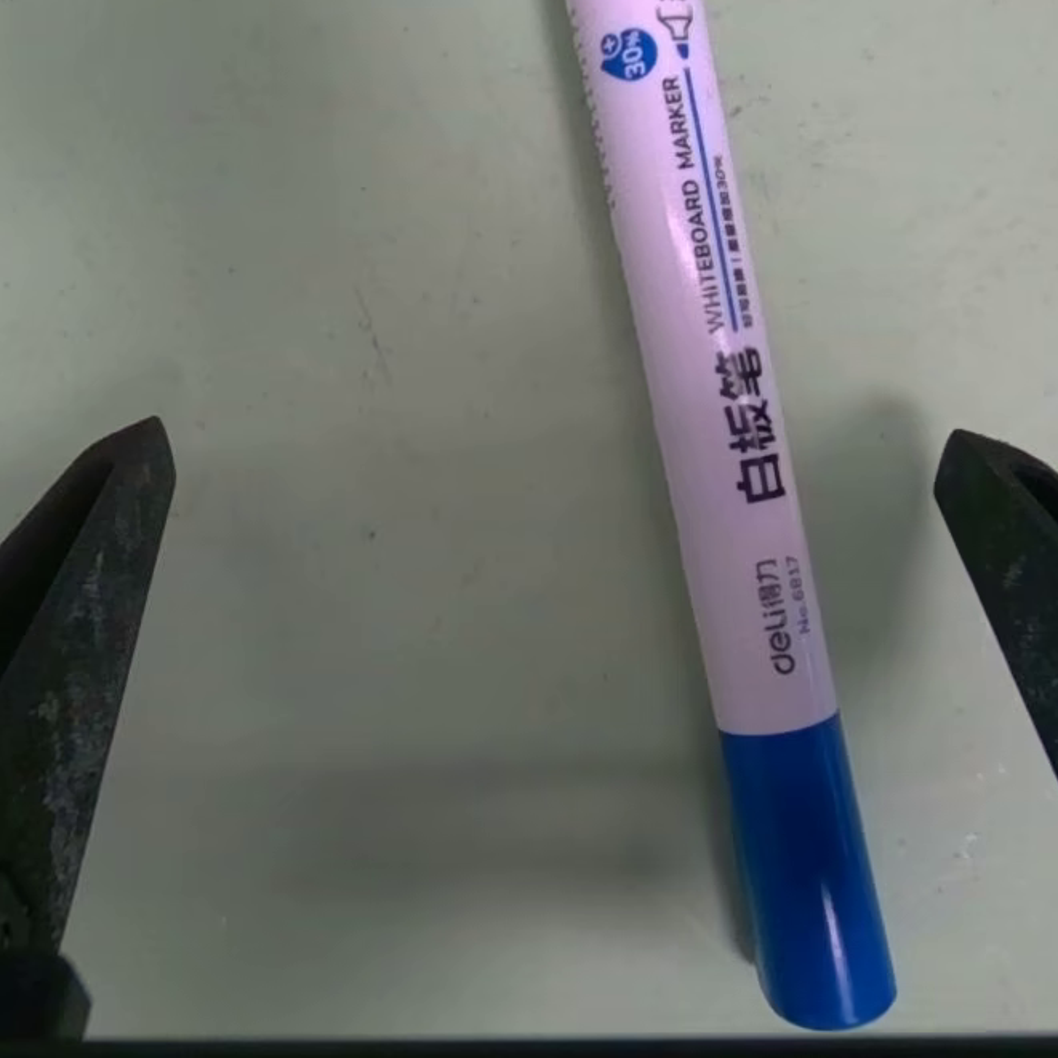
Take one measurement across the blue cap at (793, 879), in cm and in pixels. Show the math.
True size ≈ 1.6 cm
Opposite edges: (745, 888), (869, 866)
Size in pixels = √((869 − 745)² + (888 − 866)²) = 126 px
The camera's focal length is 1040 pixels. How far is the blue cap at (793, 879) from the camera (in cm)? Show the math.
Depth = focal length × true size ÷ size in pixels = 1040 × 1.6 ÷ 126 = 13.2 cm
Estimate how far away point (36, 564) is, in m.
0.095
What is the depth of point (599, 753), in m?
0.144
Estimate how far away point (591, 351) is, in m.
0.142
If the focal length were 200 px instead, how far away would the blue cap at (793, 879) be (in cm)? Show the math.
Depth = focal length × true size ÷ size in pixels = 200 × 1.6 ÷ 126 = 2.5 cm
